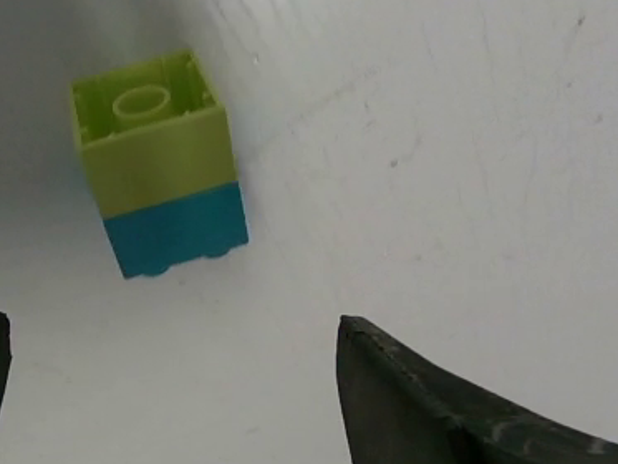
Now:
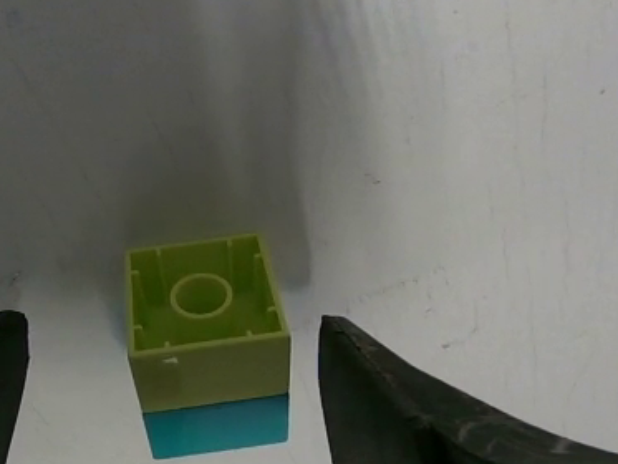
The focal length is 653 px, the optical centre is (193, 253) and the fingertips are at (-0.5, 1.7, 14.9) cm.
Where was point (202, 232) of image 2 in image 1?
[137, 56]
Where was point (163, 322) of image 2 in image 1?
[107, 122]
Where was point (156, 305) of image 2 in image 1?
[99, 114]
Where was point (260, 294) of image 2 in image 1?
[196, 89]
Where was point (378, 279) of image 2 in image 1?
[313, 90]
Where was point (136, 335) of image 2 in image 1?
[83, 137]
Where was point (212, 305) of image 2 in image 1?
[152, 105]
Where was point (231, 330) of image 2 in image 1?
[171, 116]
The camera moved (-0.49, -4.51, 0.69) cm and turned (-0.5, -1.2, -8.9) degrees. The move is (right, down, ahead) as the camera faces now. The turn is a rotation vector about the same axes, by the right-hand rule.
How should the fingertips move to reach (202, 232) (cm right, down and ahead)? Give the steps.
Same point in image 1: (137, 56)
Lens distortion: small
Without the rotation = (137, 56) rotated by (0.5, 1.2, 8.9) degrees = (182, 45)
Parallax in y = 45 - 232 = -187 px
Pixels from centre = 45 - 253 = -208 px
Depth = (focal length * move down - pixels from centre * move ahead) / parallax = (653 * (-4.51) - (-208) * 0.69) / (-187) = (-2945.03 - (-143.52)) / (-187) = -2801.51 / (-187) = 15.0 cm
Right of the camera = (x - centre x) * depth / focal length = (202 - 193) * 15.0 / 653 = 0.2 cm
Down from the camera = (y - centre y) * depth / focal length = (232 - 253) * 15.0 / 653 = -0.5 cm
From the fingertips = (right, down, depth) - fingertips = (0.2, -0.5, 15.0) - (-0.5, 1.7, 14.9) = (0.7, -2.2, 0.1) cm
Would the fingertips close on that exact spot? no
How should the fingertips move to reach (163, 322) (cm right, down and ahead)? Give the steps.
Same point in image 1: (107, 122)
Lens distortion: small
Without the rotation = (107, 122) rotated by (0.5, 1.2, 8.9) degrees = (142, 106)
Parallax in y = 106 - 322 = -216 px
Pixels from centre = 106 - 253 = -147 px
Depth = (focal length * move down - pixels from centre * move ahead) / parallax = (653 * (-4.51) - (-147) * 0.69) / (-216) = (-2945.03 - (-101.43)) / (-216) = -2843.6 / (-216) = 13.2 cm
Right of the camera = (x - centre x) * depth / focal length = (163 - 193) * 13.2 / 653 = -0.6 cm
Down from the camera = (y - centre y) * depth / focal length = (322 - 253) * 13.2 / 653 = 1.4 cm
From the fingertips = (right, down, depth) - fingertips = (-0.6, 1.4, 13.2) - (-0.5, 1.7, 14.9) = (-0.1, -0.3, -1.7) cm
Would the fingertips close on that exact spot? maybe
